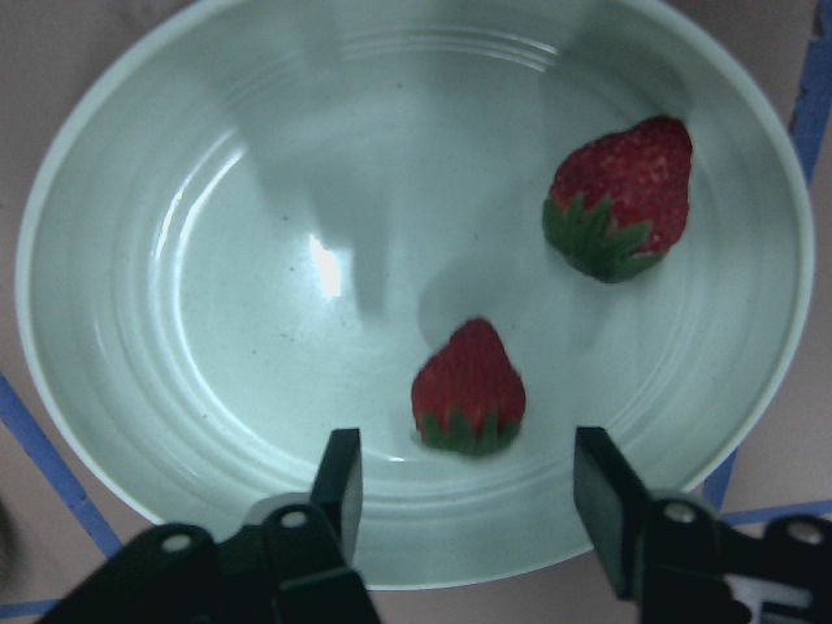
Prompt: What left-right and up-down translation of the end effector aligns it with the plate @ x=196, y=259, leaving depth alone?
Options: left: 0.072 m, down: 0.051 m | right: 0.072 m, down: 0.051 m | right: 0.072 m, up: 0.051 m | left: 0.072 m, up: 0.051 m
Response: left: 0.072 m, up: 0.051 m

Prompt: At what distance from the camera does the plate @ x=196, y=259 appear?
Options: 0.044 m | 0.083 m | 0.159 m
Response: 0.159 m

